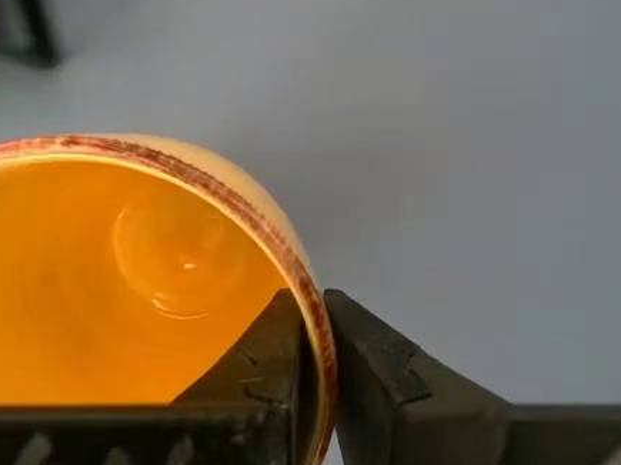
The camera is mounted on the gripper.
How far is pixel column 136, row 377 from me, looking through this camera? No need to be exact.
Approx. 13 centimeters

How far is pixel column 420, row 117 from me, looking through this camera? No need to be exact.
Approx. 19 centimeters

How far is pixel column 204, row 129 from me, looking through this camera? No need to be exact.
Approx. 19 centimeters

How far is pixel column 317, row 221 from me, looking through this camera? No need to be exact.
Approx. 20 centimeters

